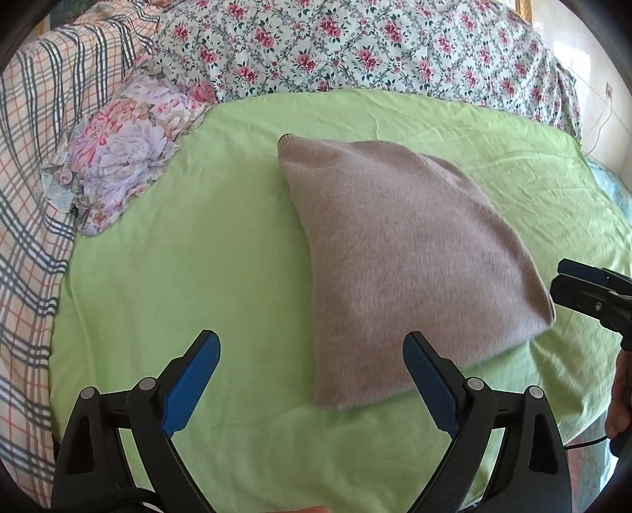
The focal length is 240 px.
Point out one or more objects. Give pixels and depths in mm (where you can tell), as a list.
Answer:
- rose-print quilt (356, 43)
- green sheet (198, 276): 243 mm
- plaid blanket (28, 166)
- folded beige knit sweater (399, 261): 169 mm
- small floral garment (119, 158): 321 mm

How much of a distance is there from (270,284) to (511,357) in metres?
0.249

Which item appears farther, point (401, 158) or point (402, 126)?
point (402, 126)

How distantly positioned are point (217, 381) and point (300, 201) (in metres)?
0.178

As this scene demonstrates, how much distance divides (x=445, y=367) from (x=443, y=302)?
0.309 feet

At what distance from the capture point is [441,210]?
0.200 m

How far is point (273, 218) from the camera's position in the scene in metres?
0.288

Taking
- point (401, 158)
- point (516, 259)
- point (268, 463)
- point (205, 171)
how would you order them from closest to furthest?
point (268, 463), point (516, 259), point (401, 158), point (205, 171)

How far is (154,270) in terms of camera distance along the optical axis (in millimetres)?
250

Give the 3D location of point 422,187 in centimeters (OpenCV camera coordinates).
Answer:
(11.2, -7.9, 22.2)

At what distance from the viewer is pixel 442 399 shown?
68 mm

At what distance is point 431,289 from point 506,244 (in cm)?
11.6

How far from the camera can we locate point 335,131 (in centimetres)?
40.3

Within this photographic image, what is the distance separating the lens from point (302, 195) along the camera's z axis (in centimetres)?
22.6

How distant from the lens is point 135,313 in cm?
21.3

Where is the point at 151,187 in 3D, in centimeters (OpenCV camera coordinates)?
(-30.1, -14.4, 36.5)

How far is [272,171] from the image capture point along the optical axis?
1.135 feet

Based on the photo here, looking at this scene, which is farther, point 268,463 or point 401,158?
point 401,158
